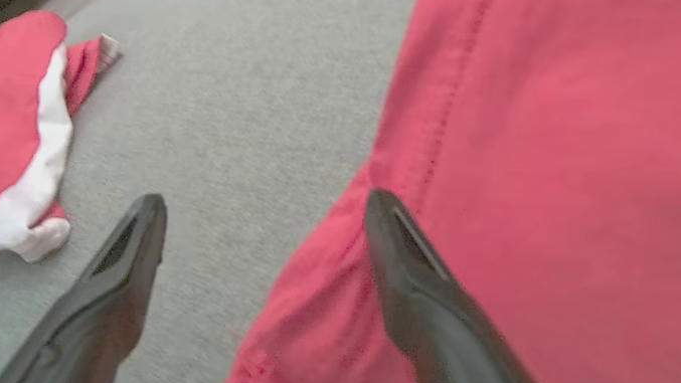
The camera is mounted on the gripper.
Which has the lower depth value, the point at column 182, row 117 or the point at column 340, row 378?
the point at column 340, row 378
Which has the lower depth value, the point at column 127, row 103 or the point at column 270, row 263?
the point at column 270, row 263
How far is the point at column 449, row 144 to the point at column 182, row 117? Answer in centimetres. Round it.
17 cm
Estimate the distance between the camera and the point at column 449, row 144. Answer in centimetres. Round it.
12 cm
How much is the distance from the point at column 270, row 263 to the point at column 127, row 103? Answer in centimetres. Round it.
17 cm
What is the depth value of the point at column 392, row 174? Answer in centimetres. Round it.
12 cm
